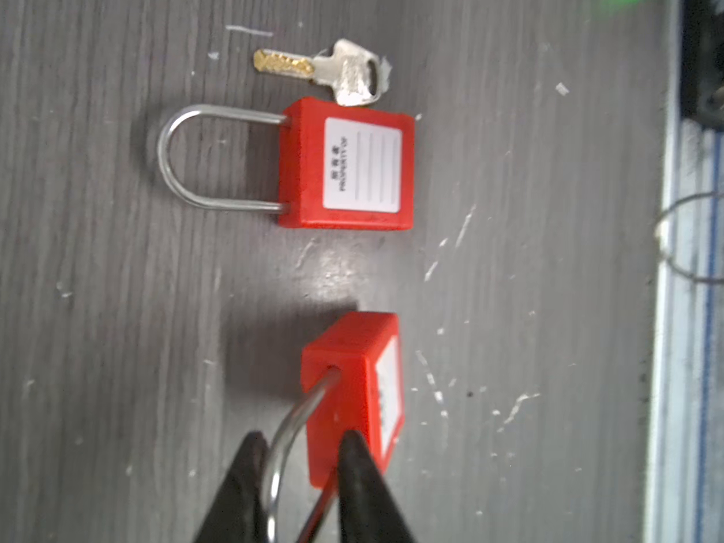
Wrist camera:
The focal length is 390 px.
Operator: need distance the slick steel shackle at [274, 504] to point [185, 213]
Robot: 3.2 inches
Operator: Based on this photo, what's the distance between point [670, 96] and point [257, 303]?
Robot: 11.8 inches
Operator: Is it the slick steel shackle at [274, 504] or point [257, 303] that's closer to the camera?
Robot: the slick steel shackle at [274, 504]
Operator: point [469, 27] further from lens than point [236, 197]
(yes/no)
Robot: yes
Operator: Is distance camera to point [394, 347] smaller than 4 inches? (yes/no)
Robot: no
Operator: i need the depth for point [141, 379]
Robot: 4.5 inches
